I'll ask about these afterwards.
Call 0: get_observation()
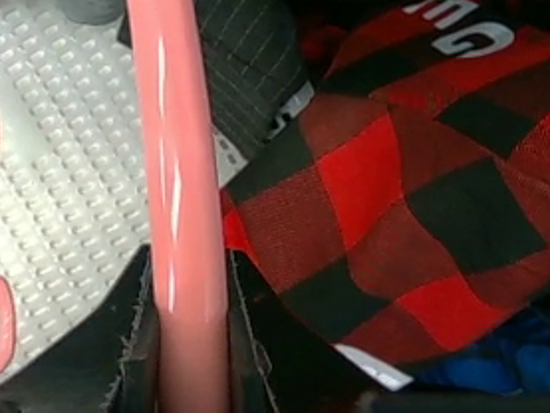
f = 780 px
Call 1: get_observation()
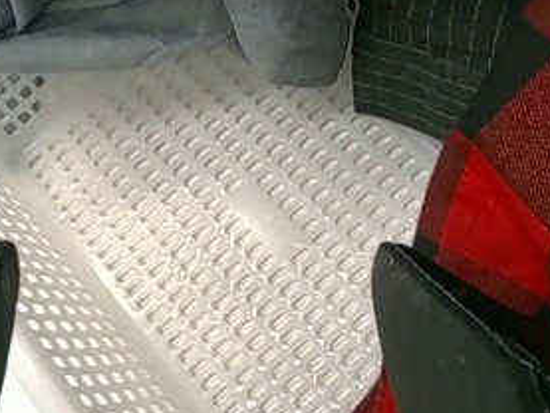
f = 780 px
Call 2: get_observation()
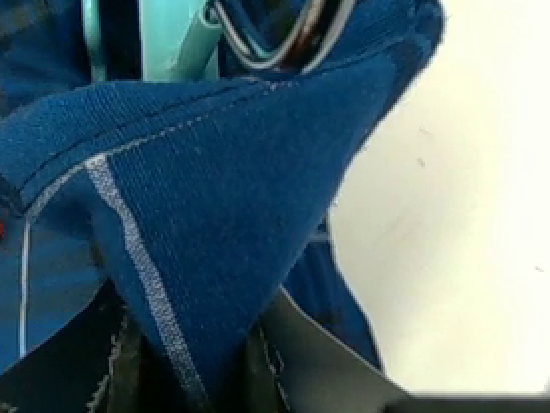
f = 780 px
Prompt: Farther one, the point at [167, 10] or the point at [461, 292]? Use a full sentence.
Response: From the camera's viewpoint, the farther of the point at [167, 10] and the point at [461, 292] is the point at [461, 292].

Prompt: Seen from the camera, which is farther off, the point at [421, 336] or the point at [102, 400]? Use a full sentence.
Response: Of the point at [421, 336] and the point at [102, 400], the one farther from the camera is the point at [421, 336].

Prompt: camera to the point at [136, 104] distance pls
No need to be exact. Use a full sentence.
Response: The range from the camera to the point at [136, 104] is 97 millimeters.

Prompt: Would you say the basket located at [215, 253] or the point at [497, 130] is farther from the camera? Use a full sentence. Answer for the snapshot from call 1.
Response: Of the basket located at [215, 253] and the point at [497, 130], the more distant from the viewpoint is the basket located at [215, 253].

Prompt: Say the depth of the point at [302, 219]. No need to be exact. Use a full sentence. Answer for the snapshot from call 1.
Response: The distance between the lens and the point at [302, 219] is 436 millimeters.

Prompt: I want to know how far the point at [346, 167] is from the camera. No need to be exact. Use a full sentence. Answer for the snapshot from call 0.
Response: From where the picture was taken, the point at [346, 167] is about 304 millimeters away.

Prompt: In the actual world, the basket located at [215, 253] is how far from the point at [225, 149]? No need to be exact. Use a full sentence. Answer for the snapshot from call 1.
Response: The segment joining the basket located at [215, 253] and the point at [225, 149] has a length of 62 millimeters.

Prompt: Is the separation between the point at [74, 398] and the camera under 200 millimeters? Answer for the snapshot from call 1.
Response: No.

